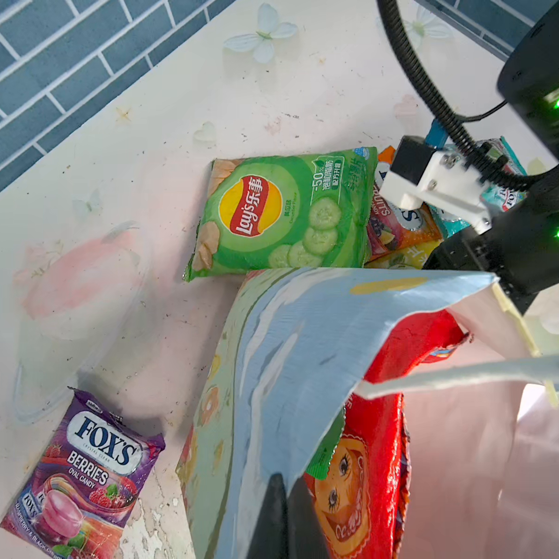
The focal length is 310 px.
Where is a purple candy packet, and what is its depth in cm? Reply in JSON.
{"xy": [71, 509], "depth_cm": 33.1}
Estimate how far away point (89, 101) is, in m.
0.48
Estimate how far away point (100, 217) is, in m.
0.44
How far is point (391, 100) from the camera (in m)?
0.46
